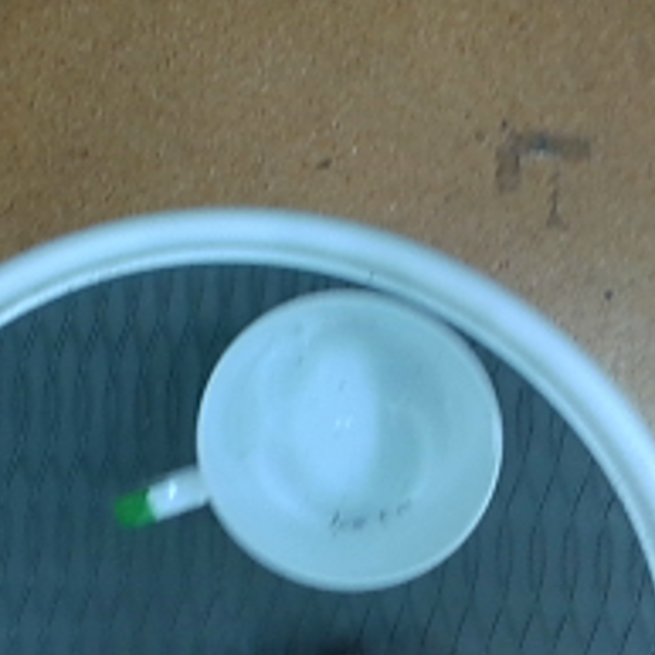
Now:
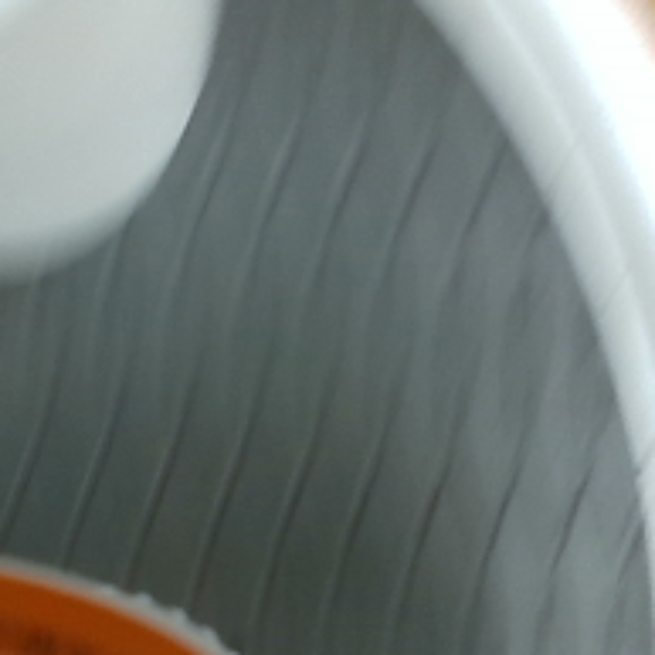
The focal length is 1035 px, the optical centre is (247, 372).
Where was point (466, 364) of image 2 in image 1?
[575, 568]
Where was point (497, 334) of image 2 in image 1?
[590, 554]
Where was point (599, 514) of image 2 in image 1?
[637, 641]
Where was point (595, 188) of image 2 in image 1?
[639, 492]
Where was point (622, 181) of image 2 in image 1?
[652, 492]
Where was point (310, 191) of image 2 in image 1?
[499, 483]
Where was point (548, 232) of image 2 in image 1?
[616, 506]
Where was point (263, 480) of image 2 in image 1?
[476, 620]
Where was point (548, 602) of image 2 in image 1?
out of view
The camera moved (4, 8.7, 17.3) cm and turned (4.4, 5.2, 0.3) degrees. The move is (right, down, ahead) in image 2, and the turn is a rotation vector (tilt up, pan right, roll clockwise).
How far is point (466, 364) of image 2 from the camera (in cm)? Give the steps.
Match in image 1: (575, 568)
Lens distortion: small
Corrected for the turn = (575, 568) rotated by (-4.4, -5.2, -0.3) degrees = (480, 644)
Shift in y = 644 − 364 = 280 px
Pixels from centre = 644 − 372 = 272 px
Depth = (focal length × move down − pixels from centre × move ahead) / shift = (1035 × 8.7 − 272 × 17.3) / 280 = (9004.5 − 4705.6) / 280 = 4298.9 / 280 = 15.4 cm
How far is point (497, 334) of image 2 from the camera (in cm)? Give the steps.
Match in image 1: (590, 554)
Lens distortion: small
Corrected for the turn = (590, 554) rotated by (-4.4, -5.2, -0.3) degrees = (494, 630)
Shift in y = 630 − 334 = 296 px
Pixels from centre = 630 − 372 = 258 px
Depth = (focal length × move down − pixels from centre × move ahead) / shift = (1035 × 8.7 − 258 × 17.3) / 296 = (9004.5 − 4463.4) / 296 = 4541.1 / 296 = 15.3 cm
